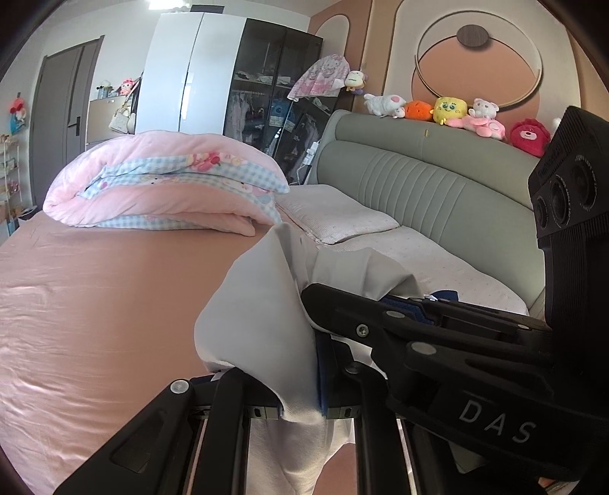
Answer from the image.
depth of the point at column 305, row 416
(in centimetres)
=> Roughly 7.9 cm
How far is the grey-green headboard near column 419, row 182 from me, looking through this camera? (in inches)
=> Roughly 35.6 in
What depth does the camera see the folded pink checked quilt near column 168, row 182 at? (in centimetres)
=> Roughly 61.2 cm
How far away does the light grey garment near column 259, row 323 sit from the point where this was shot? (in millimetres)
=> Roughly 97 mm
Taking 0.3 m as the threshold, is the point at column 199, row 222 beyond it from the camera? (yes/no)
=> Yes
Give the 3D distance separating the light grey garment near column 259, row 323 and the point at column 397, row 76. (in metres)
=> Roughly 1.620 m
